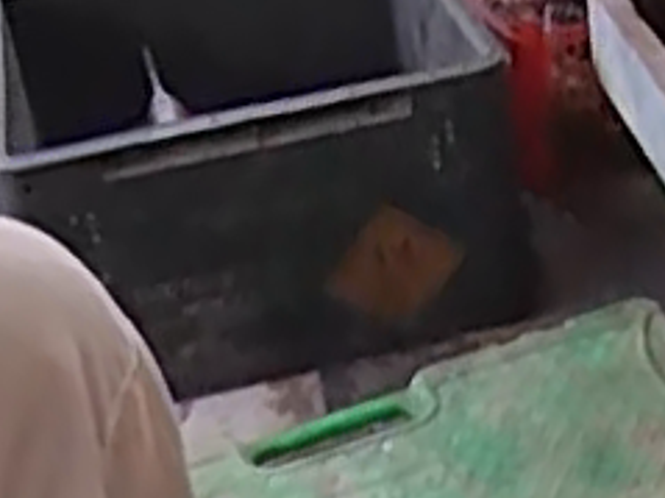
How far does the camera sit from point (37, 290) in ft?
1.344

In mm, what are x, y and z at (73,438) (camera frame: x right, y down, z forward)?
(-63, 46, 397)

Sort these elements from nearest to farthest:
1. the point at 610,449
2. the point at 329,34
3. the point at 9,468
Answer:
the point at 9,468 < the point at 610,449 < the point at 329,34

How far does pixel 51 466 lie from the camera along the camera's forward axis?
1.287ft

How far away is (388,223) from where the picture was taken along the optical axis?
3.794ft

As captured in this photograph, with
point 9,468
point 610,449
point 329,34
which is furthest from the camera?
point 329,34

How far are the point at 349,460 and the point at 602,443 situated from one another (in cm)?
15.2

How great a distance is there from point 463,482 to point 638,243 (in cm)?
44.8

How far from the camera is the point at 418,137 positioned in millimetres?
1095

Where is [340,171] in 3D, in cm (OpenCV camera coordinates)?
(0.6, -5.4, 110.3)

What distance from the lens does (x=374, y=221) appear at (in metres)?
1.164

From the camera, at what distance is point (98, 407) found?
409mm

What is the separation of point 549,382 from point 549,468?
8.7cm

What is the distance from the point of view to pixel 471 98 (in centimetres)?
105.6

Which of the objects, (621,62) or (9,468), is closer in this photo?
(9,468)

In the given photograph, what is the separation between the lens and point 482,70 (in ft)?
3.481

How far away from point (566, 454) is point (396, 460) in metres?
0.102

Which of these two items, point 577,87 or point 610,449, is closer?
point 610,449

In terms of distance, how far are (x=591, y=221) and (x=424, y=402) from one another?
370mm

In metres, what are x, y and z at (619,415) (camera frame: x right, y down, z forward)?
(0.174, 0.102, 0.959)

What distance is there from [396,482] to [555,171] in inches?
18.28

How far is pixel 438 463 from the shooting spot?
94.1cm
